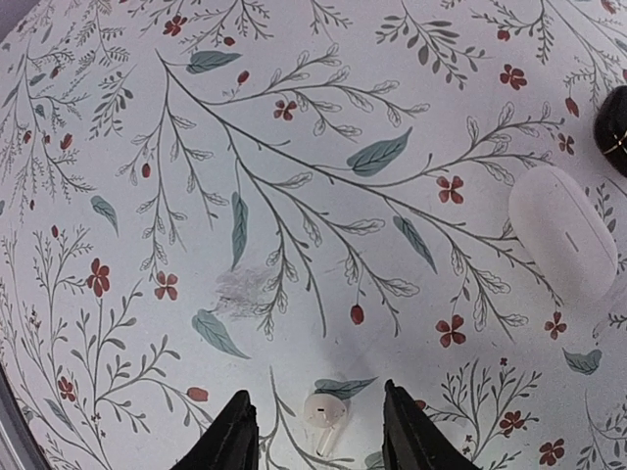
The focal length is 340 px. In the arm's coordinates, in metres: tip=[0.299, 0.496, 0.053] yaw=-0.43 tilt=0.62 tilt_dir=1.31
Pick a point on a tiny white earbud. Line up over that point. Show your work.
Tiny white earbud: pixel (325, 411)
Going straight down, the gripper lands at: (330, 372)
Gap right in the picture ~ -0.002 m
Gap up in the picture ~ -0.019 m
Picture right, in the arm's axes = (cos(yaw), sin(yaw)) = (cos(-0.43), sin(-0.43)) = (0.909, -0.417)
Picture up, in the arm's axes = (-sin(yaw), cos(yaw)) = (0.417, 0.909)
Move = gap right * picture right + gap up * picture up = -0.002 * (0.909, -0.417) + (-0.019) * (0.417, 0.909) = (-0.010, -0.016) m
Goal = tip + move = (0.299, 0.496) + (-0.010, -0.016) = (0.289, 0.480) m
Length of the move = sqrt((-0.010)**2 + (-0.016)**2) = 0.019 m
Lined up before the move (within 0.02 m)? 0.019 < 0.02, so yes
